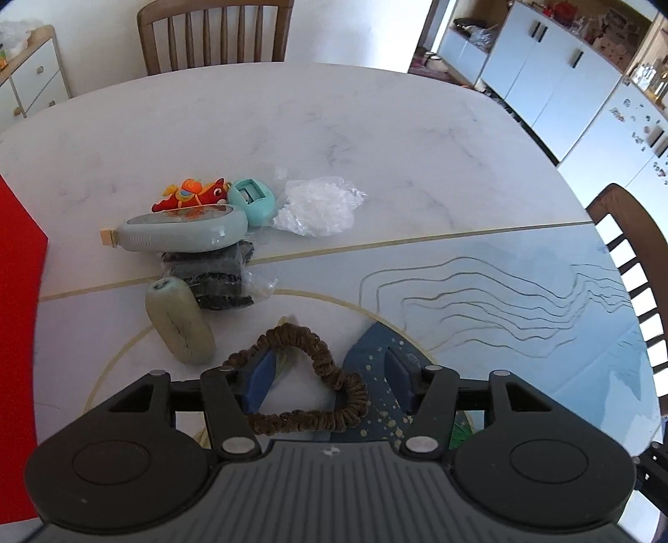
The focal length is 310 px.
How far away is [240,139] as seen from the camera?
25.1 cm

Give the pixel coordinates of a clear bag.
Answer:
[319,206]

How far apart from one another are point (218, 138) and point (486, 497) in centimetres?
29.6

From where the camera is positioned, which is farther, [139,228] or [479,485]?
[139,228]

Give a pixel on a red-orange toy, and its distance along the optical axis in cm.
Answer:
(192, 194), 19.8 cm

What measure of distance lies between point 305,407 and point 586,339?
260mm

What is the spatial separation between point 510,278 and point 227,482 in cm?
25.2

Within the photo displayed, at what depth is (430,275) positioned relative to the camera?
0.22 m

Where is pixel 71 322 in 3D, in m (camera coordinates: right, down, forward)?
(-0.173, 0.029, 0.154)

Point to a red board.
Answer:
[16,292]

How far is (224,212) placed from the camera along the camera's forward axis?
0.563 feet

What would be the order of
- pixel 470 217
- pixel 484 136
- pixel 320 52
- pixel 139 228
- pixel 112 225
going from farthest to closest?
pixel 320 52
pixel 484 136
pixel 470 217
pixel 112 225
pixel 139 228

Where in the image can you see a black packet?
(213,277)

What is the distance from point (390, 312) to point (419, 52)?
118.12 inches

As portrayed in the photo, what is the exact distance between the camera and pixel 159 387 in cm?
8.3

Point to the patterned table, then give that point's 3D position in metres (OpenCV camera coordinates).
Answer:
(417, 138), at (0.091, -0.146, 0.295)

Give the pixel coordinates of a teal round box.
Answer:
[250, 200]

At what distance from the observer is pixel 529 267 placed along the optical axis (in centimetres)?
24.0

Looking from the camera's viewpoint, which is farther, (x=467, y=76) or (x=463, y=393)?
(x=467, y=76)

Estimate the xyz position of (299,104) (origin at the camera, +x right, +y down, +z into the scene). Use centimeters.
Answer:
(-3.2, -18.3, 29.1)

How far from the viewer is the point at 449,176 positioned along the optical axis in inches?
10.79

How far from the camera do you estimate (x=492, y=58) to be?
1.70 metres

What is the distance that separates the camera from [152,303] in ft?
0.42
